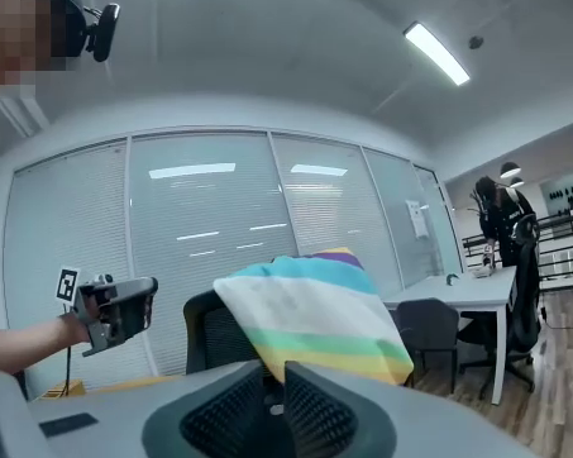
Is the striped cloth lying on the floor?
No, it is draped over a chair.
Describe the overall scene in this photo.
This is an office-like room with a long row of glass partitions fitted with blinds. A striped, multicoloured cloth is draped over a chair behind the table in front, and a forearm at the left has a handheld device with a square black-and-white marker. At the right, someone in dark clothes stands by a white table on a wood-look floor.
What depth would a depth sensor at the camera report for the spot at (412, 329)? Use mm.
1064 mm
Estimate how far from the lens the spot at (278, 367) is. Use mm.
162 mm
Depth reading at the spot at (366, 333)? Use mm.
174 mm
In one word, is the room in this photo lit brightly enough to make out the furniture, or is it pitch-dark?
Bright
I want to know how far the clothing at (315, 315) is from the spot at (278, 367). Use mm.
67 mm
